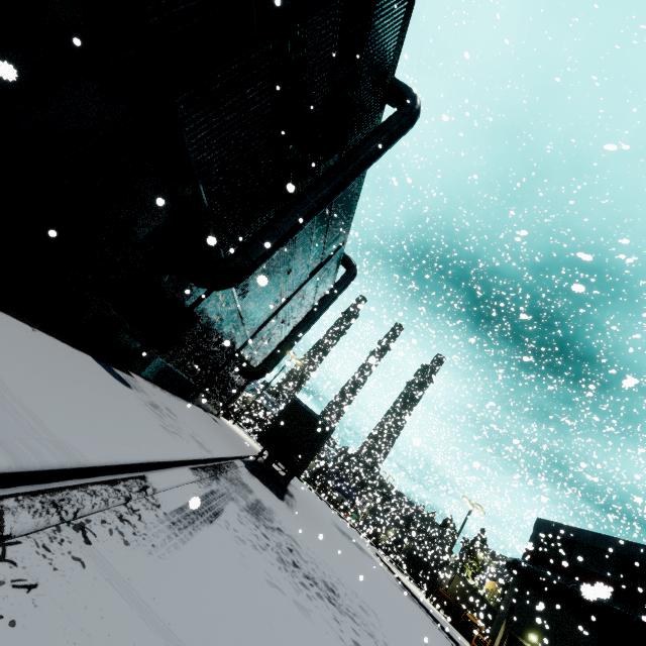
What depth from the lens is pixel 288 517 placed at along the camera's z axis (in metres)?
12.4

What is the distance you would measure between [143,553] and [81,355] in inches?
235

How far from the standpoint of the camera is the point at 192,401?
61.2 feet

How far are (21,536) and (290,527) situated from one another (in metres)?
10.1

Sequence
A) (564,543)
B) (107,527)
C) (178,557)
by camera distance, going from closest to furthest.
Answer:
(107,527) < (178,557) < (564,543)

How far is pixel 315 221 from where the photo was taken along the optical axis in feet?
55.7

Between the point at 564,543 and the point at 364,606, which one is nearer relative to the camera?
the point at 364,606

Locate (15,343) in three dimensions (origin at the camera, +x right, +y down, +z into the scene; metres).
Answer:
(-4.68, 0.31, 4.91)

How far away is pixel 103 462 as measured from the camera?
3.69m

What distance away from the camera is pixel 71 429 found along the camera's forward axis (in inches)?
151

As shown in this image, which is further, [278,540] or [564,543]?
[564,543]

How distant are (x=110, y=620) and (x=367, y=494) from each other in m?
68.0

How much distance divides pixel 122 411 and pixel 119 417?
22.7 inches

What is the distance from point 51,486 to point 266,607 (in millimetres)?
3336

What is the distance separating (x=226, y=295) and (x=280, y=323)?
396 inches

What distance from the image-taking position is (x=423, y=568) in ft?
149

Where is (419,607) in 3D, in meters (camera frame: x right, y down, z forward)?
(6.53, 19.24, 21.88)

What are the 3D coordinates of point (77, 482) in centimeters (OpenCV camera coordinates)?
(-258, 168, 339)

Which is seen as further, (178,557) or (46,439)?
(178,557)

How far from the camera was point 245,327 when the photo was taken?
17.9 meters

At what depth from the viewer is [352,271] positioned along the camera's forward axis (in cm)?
2617

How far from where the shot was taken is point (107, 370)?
843 cm

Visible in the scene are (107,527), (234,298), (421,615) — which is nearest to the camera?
(107,527)
